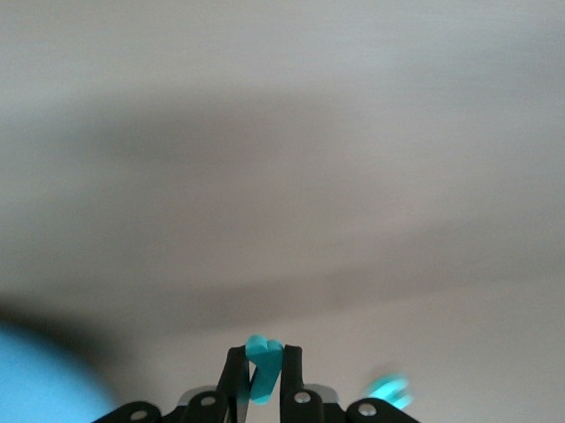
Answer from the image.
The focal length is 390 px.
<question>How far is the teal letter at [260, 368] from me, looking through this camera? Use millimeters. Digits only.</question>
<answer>149</answer>
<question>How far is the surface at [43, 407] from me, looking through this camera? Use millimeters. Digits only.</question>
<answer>234</answer>
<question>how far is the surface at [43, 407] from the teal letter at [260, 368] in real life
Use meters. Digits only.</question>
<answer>0.172</answer>
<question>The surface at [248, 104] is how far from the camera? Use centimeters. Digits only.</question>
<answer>18.7</answer>
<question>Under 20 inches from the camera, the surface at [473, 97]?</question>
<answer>Yes.</answer>
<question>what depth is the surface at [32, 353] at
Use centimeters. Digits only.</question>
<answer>21.5</answer>
